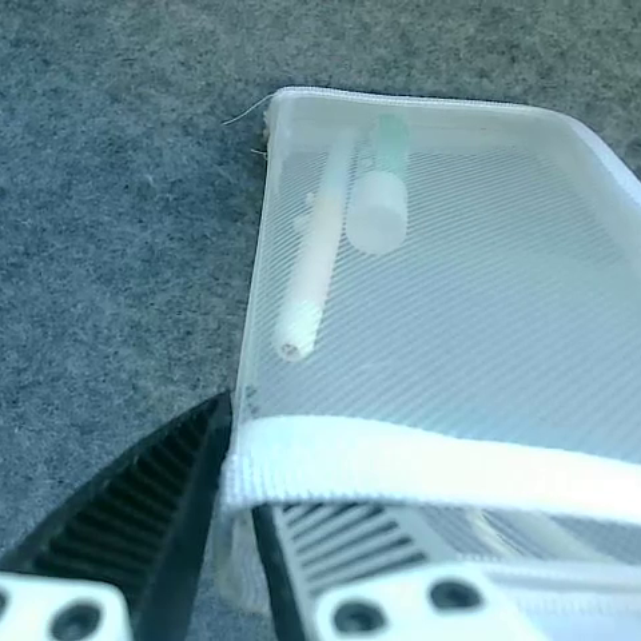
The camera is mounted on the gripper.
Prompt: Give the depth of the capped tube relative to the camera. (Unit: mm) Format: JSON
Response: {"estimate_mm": 261}

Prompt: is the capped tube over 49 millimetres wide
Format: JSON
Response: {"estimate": false}

